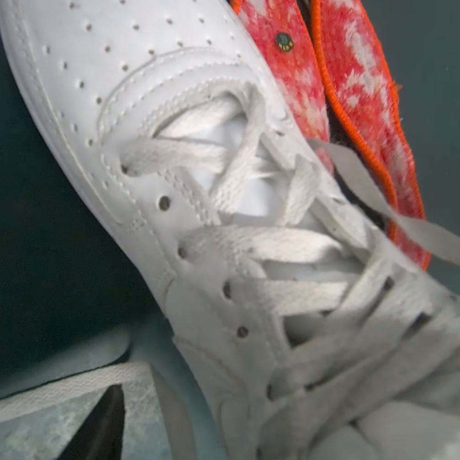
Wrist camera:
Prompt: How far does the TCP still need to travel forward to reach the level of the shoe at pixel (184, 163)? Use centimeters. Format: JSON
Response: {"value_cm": 2.7}

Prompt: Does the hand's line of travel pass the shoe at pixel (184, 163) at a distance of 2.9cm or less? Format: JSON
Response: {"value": false}

